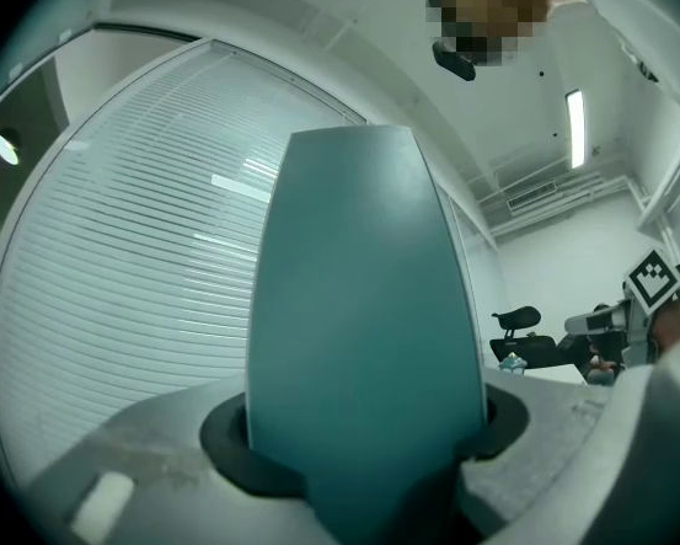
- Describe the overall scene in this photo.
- A wide-angle view shows an indoor room with a large, smooth teal panel standing upright in the center. Behind it on the left is a glass partition with horizontal blinds, and on the right there is a black chair, some equipment and a black-and-white square marker. The ceiling has a bright strip light and the walls are pale.
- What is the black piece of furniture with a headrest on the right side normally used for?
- It is a chair, which is used for sitting.
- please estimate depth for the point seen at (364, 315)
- The photo places the point seen at (364, 315) at a depth of 0.07 metres.
